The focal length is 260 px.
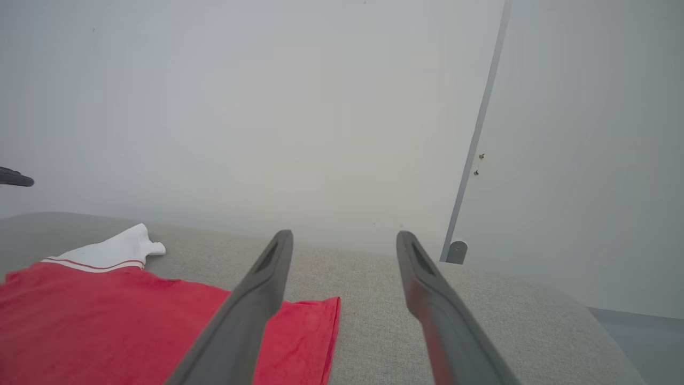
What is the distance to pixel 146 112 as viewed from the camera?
0.56 metres

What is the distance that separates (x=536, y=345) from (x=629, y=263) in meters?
0.56

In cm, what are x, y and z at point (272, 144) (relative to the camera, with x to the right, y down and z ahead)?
(-14.2, -10.1, 56.1)

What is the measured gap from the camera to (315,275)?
374 millimetres

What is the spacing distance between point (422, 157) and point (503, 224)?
26.1 centimetres

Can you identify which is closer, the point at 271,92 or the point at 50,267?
the point at 50,267

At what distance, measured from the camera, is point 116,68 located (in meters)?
0.53

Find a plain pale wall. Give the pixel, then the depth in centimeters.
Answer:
(267,107), 52.8 centimeters

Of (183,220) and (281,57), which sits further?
(183,220)

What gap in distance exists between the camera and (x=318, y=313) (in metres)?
0.30

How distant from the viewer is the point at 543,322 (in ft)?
1.07

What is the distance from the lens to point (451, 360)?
6.1 cm

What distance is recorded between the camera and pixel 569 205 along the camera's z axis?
564mm

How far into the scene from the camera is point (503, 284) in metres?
0.39

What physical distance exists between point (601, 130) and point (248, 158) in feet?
2.36

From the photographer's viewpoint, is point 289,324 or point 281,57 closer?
point 289,324

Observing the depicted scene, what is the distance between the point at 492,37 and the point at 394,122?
0.21 metres

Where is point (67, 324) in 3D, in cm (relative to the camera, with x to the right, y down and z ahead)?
(-30.9, 15.0, 28.3)
